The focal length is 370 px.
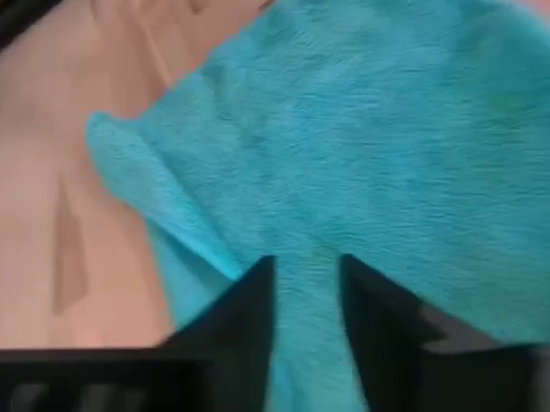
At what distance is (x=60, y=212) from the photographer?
0.892 ft

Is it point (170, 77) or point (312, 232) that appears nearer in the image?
point (312, 232)

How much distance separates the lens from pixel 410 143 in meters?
0.18

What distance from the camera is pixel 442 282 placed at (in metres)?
0.15

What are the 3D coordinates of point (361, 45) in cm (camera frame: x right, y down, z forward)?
(5.1, -9.4, 21.6)

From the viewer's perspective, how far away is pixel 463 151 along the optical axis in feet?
0.56

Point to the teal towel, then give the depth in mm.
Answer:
(419, 160), 179 mm

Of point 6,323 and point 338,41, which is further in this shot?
point 6,323

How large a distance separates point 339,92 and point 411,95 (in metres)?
0.04

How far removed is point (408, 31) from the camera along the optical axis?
0.21 meters

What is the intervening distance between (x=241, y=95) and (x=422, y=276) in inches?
6.07

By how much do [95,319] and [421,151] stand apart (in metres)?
0.20

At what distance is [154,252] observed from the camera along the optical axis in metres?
0.22

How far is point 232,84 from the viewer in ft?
0.80

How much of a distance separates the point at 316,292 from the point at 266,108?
117 mm

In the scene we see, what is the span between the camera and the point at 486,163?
166mm

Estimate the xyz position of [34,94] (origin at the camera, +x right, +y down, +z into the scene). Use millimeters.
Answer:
(-232, -108, 357)

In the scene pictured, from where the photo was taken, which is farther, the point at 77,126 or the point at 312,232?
the point at 77,126
